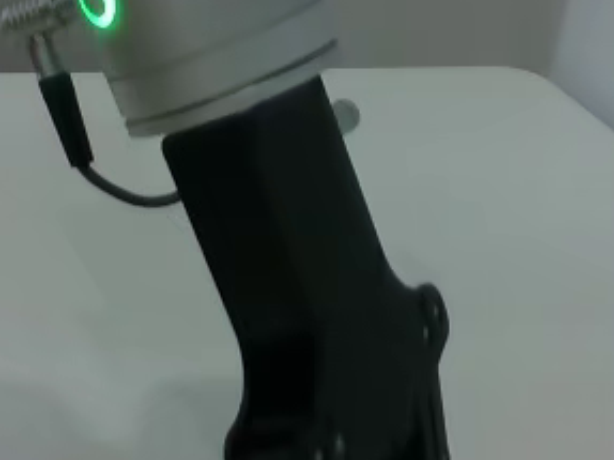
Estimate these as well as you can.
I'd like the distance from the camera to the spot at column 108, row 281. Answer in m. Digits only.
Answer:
0.547
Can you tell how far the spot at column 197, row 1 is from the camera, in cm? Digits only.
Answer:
31.2
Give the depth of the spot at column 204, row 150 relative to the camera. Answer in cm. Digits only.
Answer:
32.3
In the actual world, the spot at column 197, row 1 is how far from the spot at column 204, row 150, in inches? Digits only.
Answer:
1.4
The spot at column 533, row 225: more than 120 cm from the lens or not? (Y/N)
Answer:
N.
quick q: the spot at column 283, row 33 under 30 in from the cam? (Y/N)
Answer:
Y.
